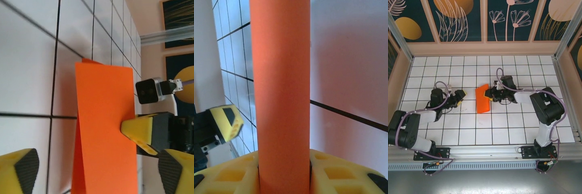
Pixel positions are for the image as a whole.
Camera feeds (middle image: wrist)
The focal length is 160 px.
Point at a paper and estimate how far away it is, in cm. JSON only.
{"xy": [280, 81], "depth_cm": 4.9}
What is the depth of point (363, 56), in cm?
10.5
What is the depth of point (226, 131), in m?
0.236
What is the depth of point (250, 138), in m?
0.393
